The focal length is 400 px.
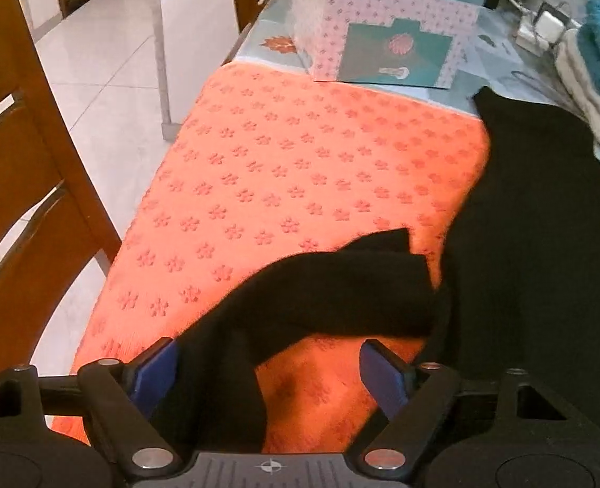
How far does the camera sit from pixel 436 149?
1.048 ft

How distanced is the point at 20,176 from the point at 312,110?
281 mm

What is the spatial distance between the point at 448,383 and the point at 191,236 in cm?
18.0

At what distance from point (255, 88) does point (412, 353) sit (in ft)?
0.83

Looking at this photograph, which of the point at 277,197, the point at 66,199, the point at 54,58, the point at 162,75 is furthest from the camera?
the point at 54,58

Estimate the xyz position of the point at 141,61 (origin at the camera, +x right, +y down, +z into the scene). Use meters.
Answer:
(-0.777, -0.922, 1.715)

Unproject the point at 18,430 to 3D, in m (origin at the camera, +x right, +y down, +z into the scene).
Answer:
(-0.054, 0.036, 0.056)

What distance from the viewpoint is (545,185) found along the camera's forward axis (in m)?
0.31

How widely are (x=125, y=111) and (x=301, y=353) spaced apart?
1586mm

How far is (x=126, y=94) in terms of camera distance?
154.1 centimetres

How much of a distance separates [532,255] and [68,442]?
291mm

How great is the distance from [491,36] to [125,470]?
72.0 cm

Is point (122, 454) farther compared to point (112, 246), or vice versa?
point (112, 246)

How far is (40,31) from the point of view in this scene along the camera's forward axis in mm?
1864

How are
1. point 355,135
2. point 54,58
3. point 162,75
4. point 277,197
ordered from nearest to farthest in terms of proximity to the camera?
1. point 277,197
2. point 355,135
3. point 162,75
4. point 54,58

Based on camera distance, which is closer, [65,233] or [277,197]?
[277,197]

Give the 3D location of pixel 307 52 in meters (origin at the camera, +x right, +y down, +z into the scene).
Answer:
(0.009, -0.183, 0.349)

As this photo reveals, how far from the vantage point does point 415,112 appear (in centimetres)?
34.9

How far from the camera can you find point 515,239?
259mm

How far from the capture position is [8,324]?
0.32 meters

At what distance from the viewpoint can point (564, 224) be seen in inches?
11.11

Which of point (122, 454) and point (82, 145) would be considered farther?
point (82, 145)

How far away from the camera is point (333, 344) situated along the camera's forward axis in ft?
0.68
